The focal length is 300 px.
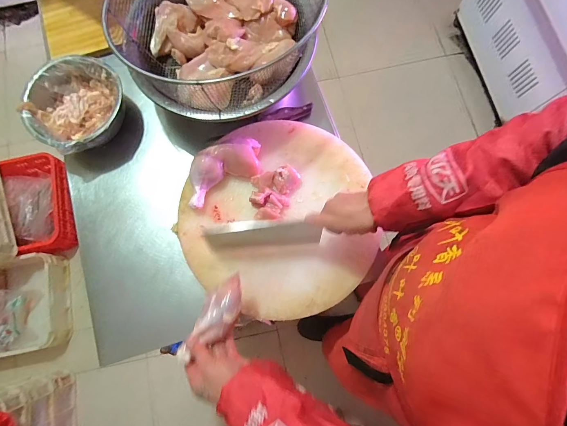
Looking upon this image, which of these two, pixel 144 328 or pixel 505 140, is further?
pixel 144 328

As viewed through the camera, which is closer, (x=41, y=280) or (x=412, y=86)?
(x=41, y=280)

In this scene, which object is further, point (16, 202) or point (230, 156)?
point (16, 202)

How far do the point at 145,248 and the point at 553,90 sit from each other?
1.595 m

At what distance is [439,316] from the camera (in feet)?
0.810

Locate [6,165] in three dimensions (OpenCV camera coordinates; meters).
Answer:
(-1.273, -0.216, 1.330)

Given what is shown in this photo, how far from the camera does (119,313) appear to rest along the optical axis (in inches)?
22.29

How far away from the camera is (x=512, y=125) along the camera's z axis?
0.385 meters

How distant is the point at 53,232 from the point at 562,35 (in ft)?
7.290

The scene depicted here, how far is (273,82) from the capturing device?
24.38 inches

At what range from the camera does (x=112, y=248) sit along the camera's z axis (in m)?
0.581

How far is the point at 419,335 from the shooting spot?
10.83 inches

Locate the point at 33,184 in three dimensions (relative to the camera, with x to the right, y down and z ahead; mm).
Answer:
(-1166, -133, 1352)

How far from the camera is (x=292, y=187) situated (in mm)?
617

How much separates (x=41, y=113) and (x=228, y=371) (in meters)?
0.653

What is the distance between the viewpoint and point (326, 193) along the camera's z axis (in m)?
0.630

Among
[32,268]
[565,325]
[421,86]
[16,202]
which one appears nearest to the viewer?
[565,325]

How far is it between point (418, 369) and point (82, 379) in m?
1.533

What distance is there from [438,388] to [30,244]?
1.618m

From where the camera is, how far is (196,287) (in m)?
0.578

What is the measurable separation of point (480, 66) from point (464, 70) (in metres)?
0.075

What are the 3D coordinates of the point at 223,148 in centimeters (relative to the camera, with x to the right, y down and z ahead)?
(-12.0, -12.7, 60.0)

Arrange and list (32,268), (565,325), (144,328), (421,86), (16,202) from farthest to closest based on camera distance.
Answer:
1. (421,86)
2. (32,268)
3. (16,202)
4. (144,328)
5. (565,325)
